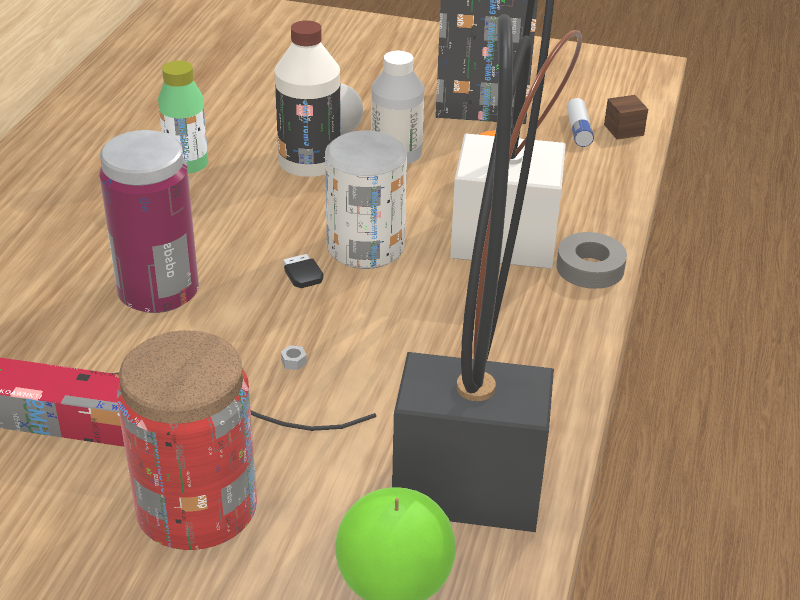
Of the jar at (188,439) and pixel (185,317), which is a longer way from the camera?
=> Pixel (185,317) is the farther one.
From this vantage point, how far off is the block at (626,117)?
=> It's 1349 millimeters away.
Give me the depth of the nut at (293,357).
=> Approximately 1068 millimeters.
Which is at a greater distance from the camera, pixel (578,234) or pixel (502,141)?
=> I think pixel (578,234).
